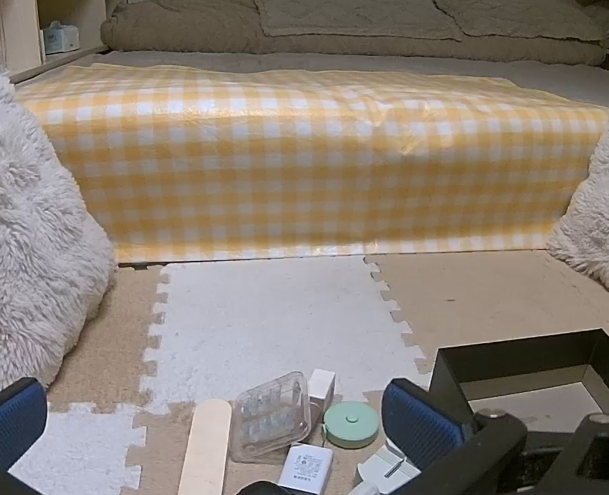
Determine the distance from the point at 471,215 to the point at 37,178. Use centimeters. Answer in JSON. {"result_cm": 60.3}
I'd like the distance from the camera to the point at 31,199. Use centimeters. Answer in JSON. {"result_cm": 47.6}
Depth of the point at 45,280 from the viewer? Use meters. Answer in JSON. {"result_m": 0.457}
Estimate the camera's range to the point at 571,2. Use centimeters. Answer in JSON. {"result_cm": 201.7}
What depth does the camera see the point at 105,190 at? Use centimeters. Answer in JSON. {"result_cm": 64.3}
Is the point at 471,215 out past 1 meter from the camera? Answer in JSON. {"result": false}
